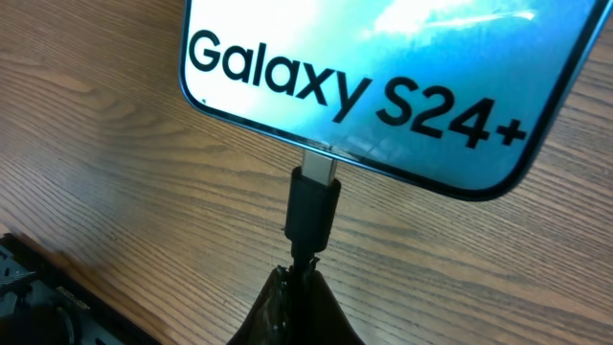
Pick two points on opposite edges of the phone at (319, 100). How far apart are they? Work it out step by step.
True span ~ 7.2 cm
Edge pixels: (188, 100), (563, 100)
Span in pixels = 563 - 188 = 375 px
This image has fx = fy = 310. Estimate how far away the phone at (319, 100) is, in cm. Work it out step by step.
Distance = focal length * true span / span in pixels = 310 * 7.2 / 375 = 6.0 cm
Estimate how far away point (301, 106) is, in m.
0.06
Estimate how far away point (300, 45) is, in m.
0.06
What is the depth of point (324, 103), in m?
0.06
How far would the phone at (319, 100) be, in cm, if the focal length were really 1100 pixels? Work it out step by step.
Distance = focal length * true span / span in pixels = 1100 * 7.2 / 375 = 21.1 cm
